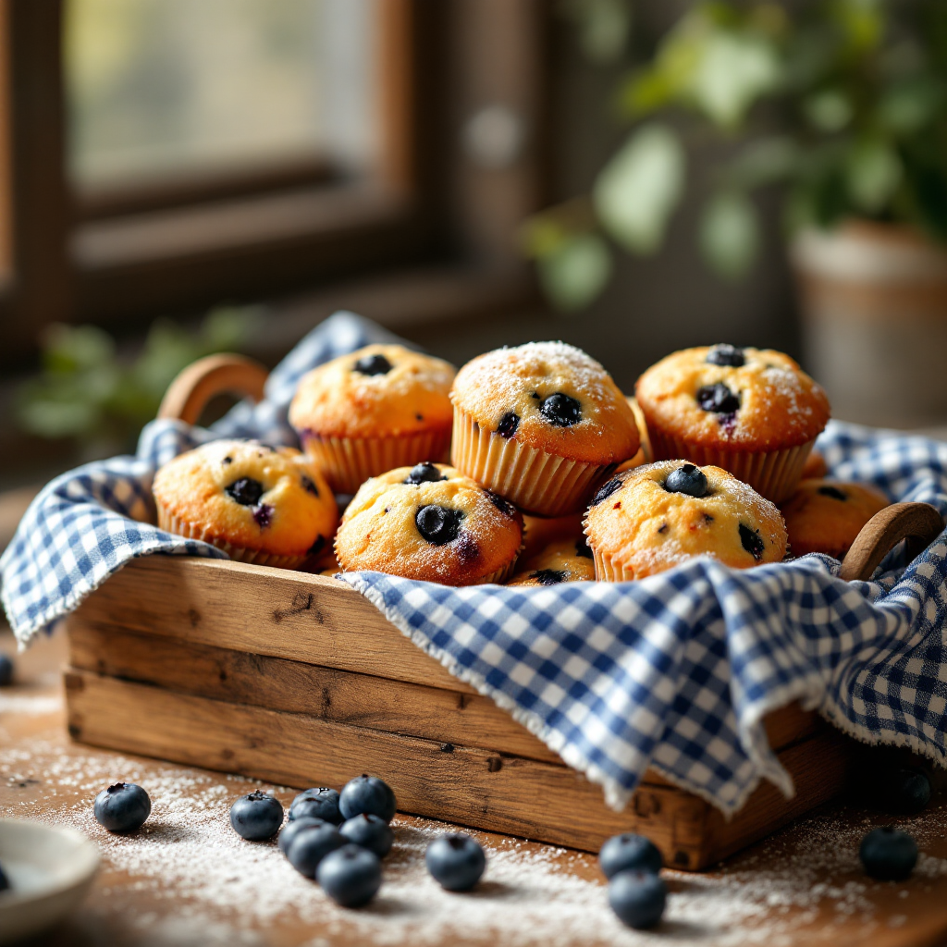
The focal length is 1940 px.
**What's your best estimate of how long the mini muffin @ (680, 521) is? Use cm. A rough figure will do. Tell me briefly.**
5 centimetres.

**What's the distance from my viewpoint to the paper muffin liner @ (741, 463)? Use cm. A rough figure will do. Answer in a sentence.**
The camera is 54 centimetres from the paper muffin liner @ (741, 463).

